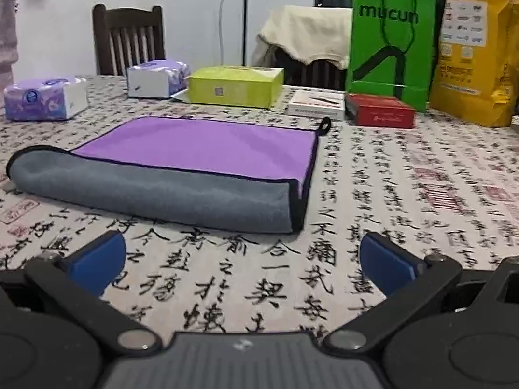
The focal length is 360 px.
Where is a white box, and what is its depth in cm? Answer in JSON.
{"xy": [308, 103], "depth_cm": 62.8}
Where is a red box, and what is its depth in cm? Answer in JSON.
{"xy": [364, 109], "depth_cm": 57.6}
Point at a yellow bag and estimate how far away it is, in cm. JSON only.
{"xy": [480, 40], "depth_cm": 59.6}
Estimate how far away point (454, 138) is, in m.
0.536
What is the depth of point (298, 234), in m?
0.277
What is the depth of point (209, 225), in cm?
28.1
